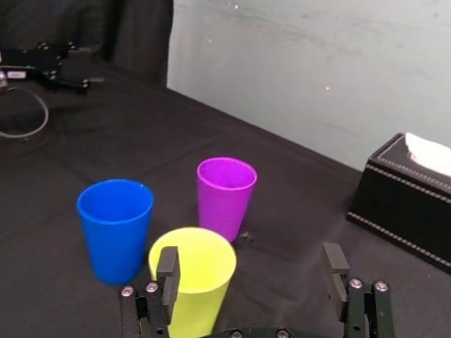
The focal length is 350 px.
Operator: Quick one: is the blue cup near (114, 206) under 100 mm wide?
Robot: yes
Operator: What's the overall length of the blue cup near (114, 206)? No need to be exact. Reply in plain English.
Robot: The estimated length of the blue cup near (114, 206) is 94 mm.
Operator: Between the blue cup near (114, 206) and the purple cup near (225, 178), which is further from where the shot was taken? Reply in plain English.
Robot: When the purple cup near (225, 178) and the blue cup near (114, 206) are compared by camera distance, the farther is the purple cup.
